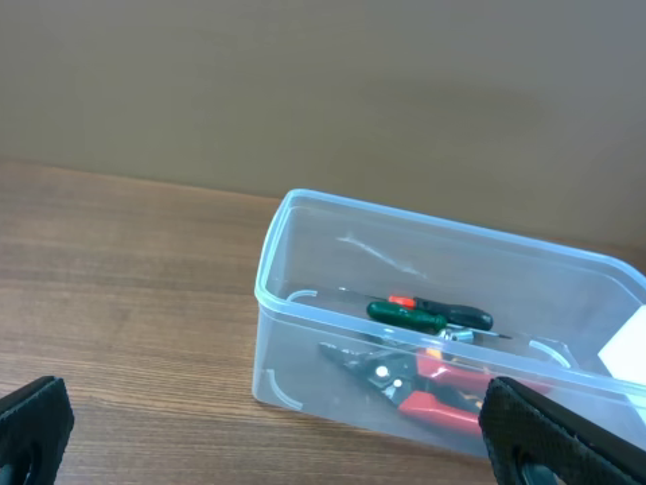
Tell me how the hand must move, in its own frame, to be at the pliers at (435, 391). Right: 4.1 inches, down: 5.5 inches, forward: 5.7 inches
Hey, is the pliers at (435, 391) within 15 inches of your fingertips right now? Yep
